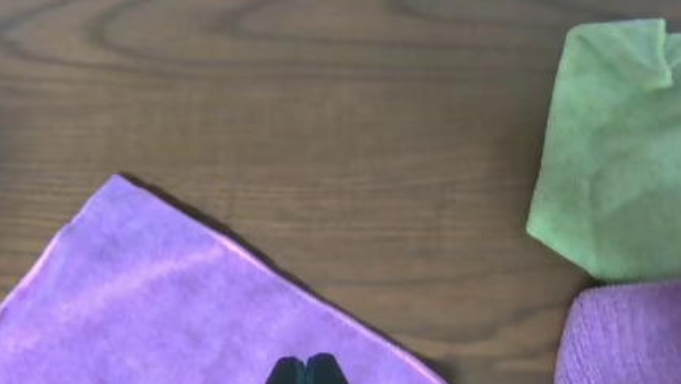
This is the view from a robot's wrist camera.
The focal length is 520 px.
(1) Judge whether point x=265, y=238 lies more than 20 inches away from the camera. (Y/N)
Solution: N
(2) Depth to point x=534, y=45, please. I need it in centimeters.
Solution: Somewhere near 37.5 centimeters.
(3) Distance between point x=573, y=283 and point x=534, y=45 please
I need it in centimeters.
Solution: approx 16.7 centimeters
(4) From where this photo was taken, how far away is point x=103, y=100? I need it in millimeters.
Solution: About 379 millimeters.
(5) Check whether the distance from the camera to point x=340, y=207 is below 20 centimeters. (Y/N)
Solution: N
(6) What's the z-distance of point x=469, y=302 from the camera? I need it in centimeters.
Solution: Its depth is about 32.0 centimeters.
